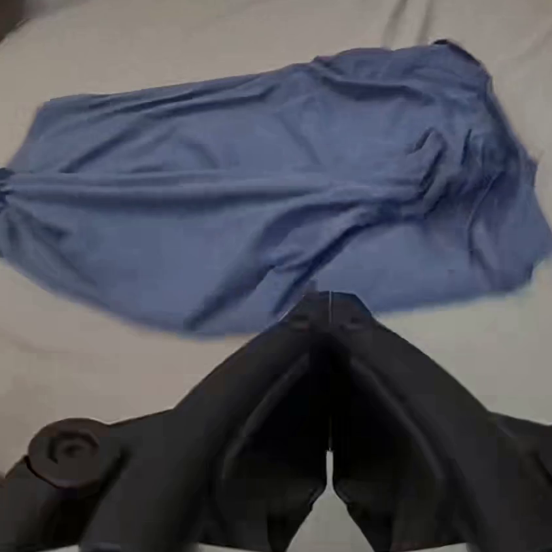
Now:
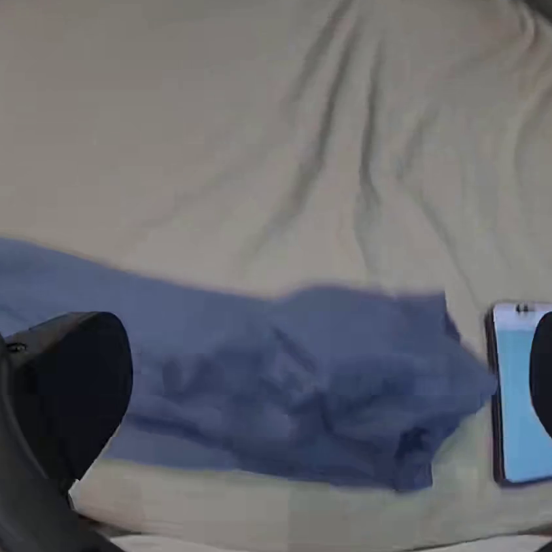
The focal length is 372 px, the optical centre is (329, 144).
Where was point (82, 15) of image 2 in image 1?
[137, 21]
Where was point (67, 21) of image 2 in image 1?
[121, 28]
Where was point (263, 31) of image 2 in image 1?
[331, 16]
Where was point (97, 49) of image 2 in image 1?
[154, 51]
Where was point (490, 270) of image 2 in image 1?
out of view
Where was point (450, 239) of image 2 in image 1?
out of view
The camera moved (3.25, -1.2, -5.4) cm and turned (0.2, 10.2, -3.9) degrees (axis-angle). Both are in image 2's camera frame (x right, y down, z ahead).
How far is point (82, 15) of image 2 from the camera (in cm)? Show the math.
Match in image 1: (137, 21)
Lens distortion: too large to triangulate
Depth by eye: about 74.5 cm
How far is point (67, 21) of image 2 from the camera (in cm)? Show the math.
Match in image 1: (121, 28)
Lens distortion: too large to triangulate
Depth by eye: about 72.2 cm
